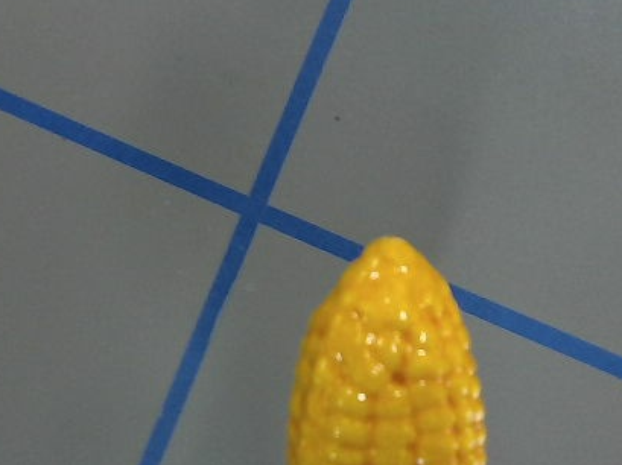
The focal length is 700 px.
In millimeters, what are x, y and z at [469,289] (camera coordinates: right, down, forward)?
(76, 27, 339)

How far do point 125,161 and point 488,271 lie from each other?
185 mm

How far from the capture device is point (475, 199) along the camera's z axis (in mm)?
333

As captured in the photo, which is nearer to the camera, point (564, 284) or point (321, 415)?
point (321, 415)

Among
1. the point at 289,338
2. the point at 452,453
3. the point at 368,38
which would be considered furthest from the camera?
the point at 289,338

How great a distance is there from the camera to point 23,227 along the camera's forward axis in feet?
1.174

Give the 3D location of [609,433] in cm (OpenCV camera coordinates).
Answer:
(14.2, 9.6, 34.0)

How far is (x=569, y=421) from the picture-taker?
341 millimetres

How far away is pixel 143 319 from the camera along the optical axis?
0.357 m

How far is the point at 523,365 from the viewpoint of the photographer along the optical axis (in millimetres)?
340

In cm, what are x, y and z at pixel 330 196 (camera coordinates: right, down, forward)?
(1.0, -1.7, 34.0)

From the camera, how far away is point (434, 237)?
337mm

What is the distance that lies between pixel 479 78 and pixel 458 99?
14mm

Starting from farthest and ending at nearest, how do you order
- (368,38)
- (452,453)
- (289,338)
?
1. (289,338)
2. (368,38)
3. (452,453)

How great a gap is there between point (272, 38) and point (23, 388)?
21.8 cm

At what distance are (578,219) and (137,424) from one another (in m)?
0.239

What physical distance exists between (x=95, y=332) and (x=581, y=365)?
9.41 inches

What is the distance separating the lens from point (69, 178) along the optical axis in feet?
1.157

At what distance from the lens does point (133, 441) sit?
365 millimetres

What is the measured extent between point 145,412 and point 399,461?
20.5cm

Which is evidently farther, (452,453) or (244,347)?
(244,347)

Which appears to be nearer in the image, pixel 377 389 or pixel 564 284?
pixel 377 389

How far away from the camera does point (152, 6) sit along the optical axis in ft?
1.109
